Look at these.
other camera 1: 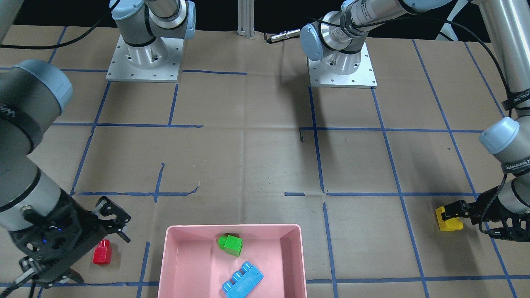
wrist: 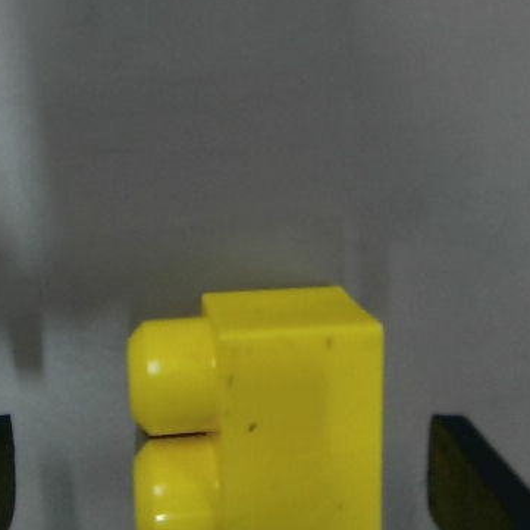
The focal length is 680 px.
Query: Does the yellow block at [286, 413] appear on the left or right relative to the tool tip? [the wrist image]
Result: right
